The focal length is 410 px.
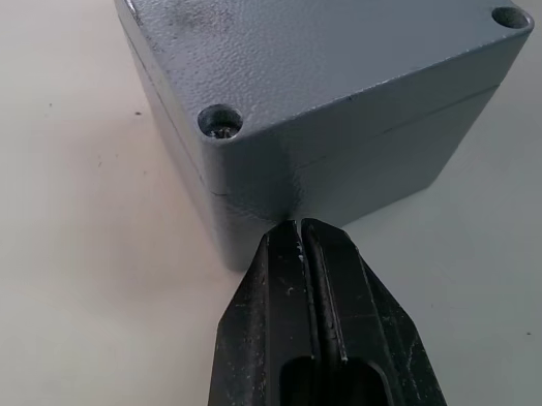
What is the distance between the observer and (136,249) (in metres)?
0.120

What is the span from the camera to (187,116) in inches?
2.58

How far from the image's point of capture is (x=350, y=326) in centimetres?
6.1

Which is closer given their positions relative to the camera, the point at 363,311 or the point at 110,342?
the point at 363,311

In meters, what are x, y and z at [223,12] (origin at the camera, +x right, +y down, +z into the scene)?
(-0.009, -0.037, 0.079)

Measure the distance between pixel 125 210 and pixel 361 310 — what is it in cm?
8.7

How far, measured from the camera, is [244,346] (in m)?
0.061

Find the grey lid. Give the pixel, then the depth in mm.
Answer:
[311,38], 75 mm

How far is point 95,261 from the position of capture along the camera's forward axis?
0.389 ft

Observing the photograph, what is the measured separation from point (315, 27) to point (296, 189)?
3.1 centimetres

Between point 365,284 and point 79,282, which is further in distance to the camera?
point 79,282

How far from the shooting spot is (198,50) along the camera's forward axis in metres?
0.073

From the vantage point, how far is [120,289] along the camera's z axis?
0.375ft

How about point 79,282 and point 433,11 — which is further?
point 79,282

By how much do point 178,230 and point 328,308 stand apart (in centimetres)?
6.9

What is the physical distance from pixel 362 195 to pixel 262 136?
1.82 inches

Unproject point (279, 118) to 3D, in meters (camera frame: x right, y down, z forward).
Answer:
(0.001, -0.014, 0.065)

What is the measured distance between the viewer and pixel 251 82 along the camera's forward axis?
6.9 centimetres
